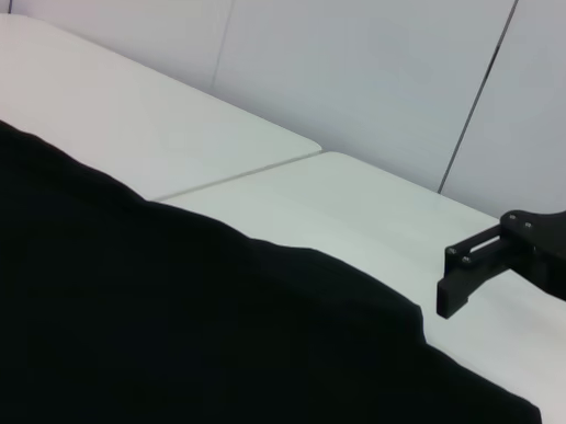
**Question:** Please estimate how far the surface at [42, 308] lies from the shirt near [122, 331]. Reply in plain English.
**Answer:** They're about 4.9 cm apart.

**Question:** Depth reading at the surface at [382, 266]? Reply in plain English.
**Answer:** It's roughly 62.0 cm from the lens.

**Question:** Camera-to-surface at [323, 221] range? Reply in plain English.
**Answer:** 68.3 cm, roughly.

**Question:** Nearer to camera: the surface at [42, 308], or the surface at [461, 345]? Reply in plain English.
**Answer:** Closer: the surface at [42, 308]

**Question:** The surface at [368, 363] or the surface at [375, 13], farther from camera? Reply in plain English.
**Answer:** The surface at [375, 13] is farther.

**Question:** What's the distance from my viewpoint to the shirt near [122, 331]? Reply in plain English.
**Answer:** The depth is 40.6 cm.

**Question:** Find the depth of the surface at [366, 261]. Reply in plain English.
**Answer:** 62.1 cm from the camera.

